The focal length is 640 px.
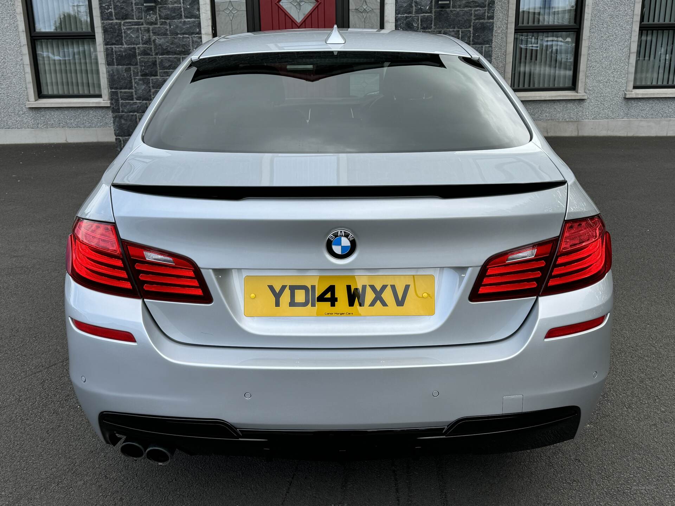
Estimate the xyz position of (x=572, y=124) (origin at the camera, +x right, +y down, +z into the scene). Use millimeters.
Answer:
(4144, -2275, 11336)

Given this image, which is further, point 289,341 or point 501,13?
point 501,13

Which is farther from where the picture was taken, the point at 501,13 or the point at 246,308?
the point at 501,13

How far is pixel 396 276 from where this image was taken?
5.70 feet

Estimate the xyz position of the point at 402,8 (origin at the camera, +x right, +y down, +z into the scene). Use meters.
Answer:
(0.91, -3.45, 9.06)

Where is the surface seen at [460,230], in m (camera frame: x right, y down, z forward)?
(0.32, -0.06, 1.70)

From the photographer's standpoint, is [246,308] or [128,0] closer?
[246,308]

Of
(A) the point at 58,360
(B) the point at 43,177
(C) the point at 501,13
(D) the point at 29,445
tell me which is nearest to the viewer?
(D) the point at 29,445

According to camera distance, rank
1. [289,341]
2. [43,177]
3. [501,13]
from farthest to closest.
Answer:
[501,13] > [43,177] > [289,341]

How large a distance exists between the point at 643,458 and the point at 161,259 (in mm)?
1939

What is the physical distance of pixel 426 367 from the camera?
1.73m

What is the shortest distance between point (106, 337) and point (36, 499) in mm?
860

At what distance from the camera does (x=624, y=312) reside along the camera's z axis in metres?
3.88

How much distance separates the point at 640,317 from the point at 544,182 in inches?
95.2

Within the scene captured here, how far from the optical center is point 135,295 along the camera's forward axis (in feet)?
5.90

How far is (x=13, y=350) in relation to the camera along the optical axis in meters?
3.46

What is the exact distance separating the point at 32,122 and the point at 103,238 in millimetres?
10916

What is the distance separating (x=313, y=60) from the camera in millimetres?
2484

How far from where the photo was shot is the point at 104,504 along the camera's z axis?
222 cm

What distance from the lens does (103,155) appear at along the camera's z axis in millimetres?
10172

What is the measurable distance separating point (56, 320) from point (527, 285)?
3054 mm

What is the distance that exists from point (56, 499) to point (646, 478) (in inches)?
82.9

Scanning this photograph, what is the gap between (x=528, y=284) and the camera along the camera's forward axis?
5.84 ft
